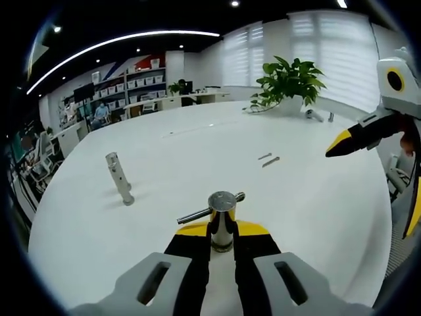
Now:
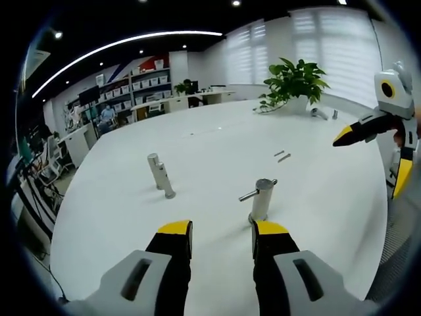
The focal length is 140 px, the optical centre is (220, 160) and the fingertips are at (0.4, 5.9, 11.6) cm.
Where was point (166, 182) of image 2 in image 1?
[122, 187]
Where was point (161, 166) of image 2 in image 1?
[114, 167]
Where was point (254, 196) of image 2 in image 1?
[208, 215]
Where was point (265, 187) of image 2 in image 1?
[221, 206]
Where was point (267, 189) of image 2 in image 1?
[224, 208]
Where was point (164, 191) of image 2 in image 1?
[122, 196]
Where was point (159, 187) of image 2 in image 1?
[119, 191]
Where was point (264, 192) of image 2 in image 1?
[220, 213]
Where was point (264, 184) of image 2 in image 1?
[220, 201]
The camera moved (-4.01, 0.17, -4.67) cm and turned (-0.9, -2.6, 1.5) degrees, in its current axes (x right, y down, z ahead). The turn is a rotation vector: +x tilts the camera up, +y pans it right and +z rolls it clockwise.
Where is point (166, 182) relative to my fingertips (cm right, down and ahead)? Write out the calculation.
In image 1: (122, 187)
Lens distortion: too large to triangulate
Depth ≈ 20.5 cm
Right of the camera ≈ -8.4 cm
Down from the camera ≈ 3.5 cm
Offset = (right, down, depth) − fingertips = (-8.4, 3.5, 20.5) − (0.4, 5.9, 11.6) = (-8.8, -2.4, 8.9) cm
Between the fingers? no
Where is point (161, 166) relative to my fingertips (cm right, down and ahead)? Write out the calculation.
In image 1: (114, 167)
Lens distortion: too large to triangulate
Depth ≈ 19.0 cm
Right of the camera ≈ -8.5 cm
Down from the camera ≈ 0.8 cm
Offset = (right, down, depth) − fingertips = (-8.5, 0.8, 19.0) − (0.4, 5.9, 11.6) = (-8.9, -5.1, 7.4) cm
Between the fingers? no
